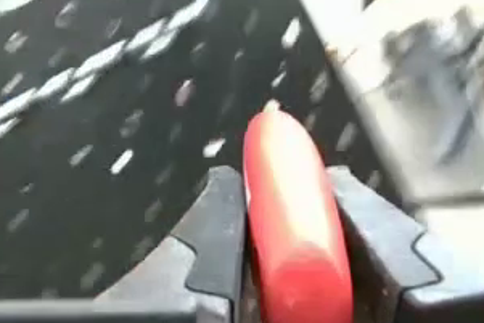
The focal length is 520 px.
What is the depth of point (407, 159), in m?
2.60
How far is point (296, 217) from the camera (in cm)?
7.8
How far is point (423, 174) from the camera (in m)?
2.40
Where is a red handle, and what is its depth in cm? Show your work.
Position in the image: (291, 204)
Opposite edges: (253, 242), (341, 230)
Size in the image = √((341 - 253)² + (242 - 230)²) = 89 px
True size ≈ 1.3 cm
Distance from the camera = focal length × true size / size in the image = 520 × 1.3 / 89 = 7.6 cm
